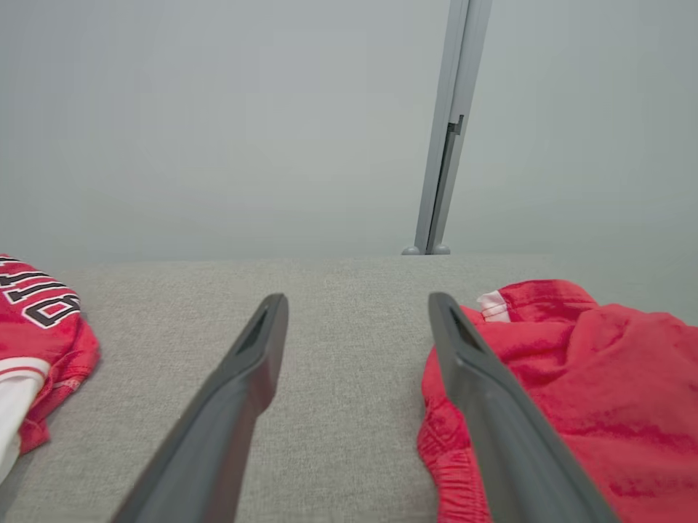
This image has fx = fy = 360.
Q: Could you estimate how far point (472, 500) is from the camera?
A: around 0.136 m
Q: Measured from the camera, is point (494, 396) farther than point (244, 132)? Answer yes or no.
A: no
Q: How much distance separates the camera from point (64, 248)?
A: around 0.686 m
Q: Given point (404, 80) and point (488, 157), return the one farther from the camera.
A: point (488, 157)
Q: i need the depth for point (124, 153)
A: around 0.621 m
